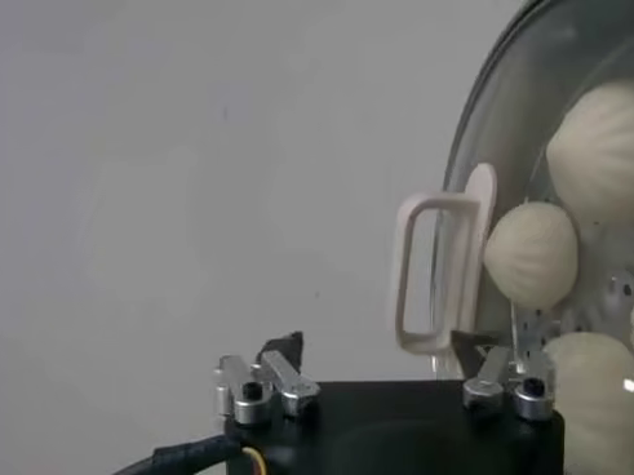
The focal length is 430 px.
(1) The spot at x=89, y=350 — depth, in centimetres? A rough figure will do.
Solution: about 58 centimetres
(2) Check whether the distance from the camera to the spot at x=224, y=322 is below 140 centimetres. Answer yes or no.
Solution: yes
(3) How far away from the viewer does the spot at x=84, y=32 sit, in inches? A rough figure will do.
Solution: about 21 inches
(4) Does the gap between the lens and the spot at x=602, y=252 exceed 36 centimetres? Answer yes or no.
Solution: no
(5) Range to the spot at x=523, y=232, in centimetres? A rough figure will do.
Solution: about 28 centimetres
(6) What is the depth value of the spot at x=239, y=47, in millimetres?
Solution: about 523 millimetres
